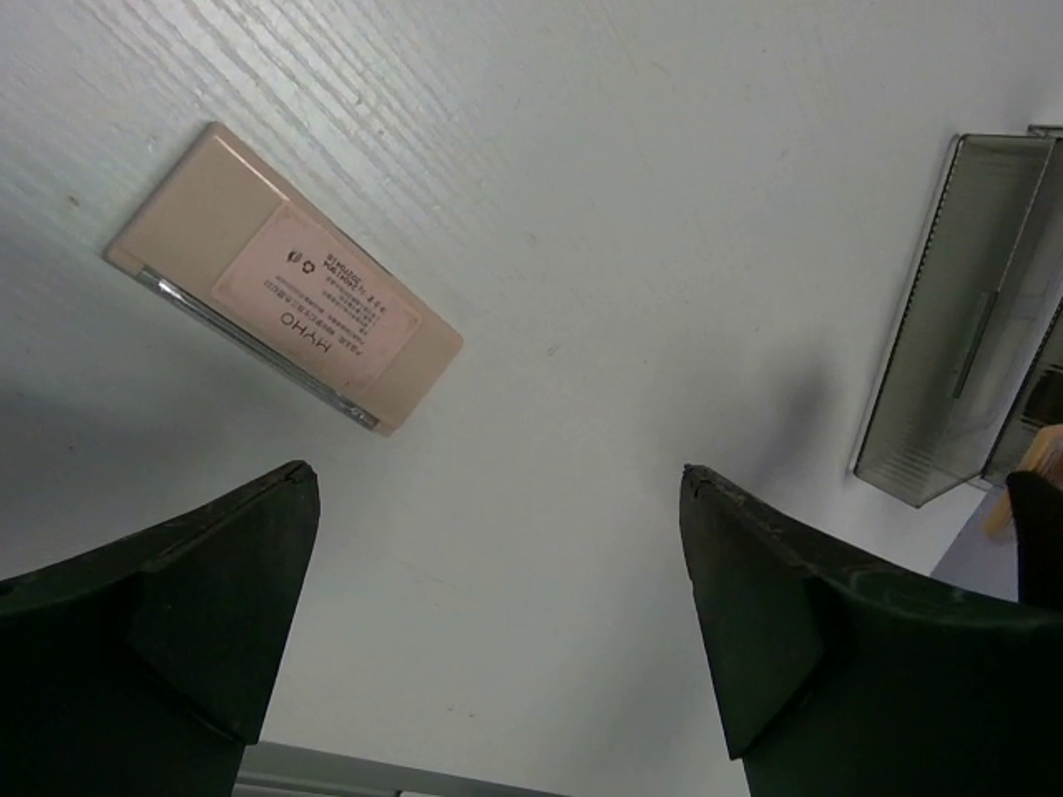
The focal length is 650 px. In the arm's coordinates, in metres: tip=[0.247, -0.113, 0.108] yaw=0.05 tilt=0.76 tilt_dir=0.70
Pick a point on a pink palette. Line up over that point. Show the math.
Pink palette: pixel (283, 274)
Going straight down, the gripper lands at: (341, 362)
Error right in the image ≈ -0.014 m
Error up in the image ≈ 0.032 m
Image right, in the arm's axes = (cos(yaw), sin(yaw)) = (cos(0.05), sin(0.05)) = (0.999, 0.050)
Image up, in the arm's axes = (-sin(yaw), cos(yaw)) = (-0.050, 0.999)
Move = error right * image right + error up * image up = -0.014 * (0.999, 0.050) + 0.032 * (-0.050, 0.999) = (-0.016, 0.031) m
Target = tip + move = (0.247, -0.113) + (-0.016, 0.031) = (0.231, -0.082) m
Distance to move = sqrt((-0.016)^2 + 0.031^2) = 0.035 m
Lined up before moving (within 0.02 m)? 0.035 >= 0.02, so no
